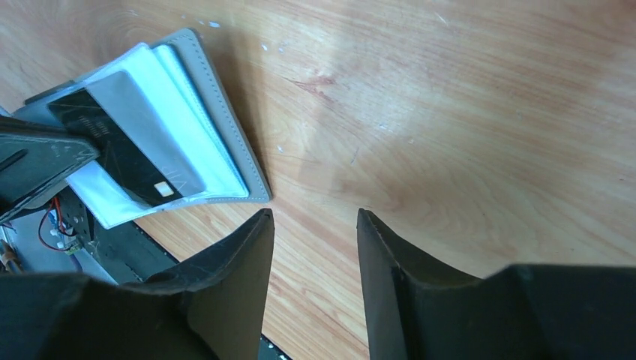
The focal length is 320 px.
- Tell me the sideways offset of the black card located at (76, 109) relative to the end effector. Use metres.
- 0.132m left
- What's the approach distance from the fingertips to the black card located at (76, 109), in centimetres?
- approximately 6.6cm
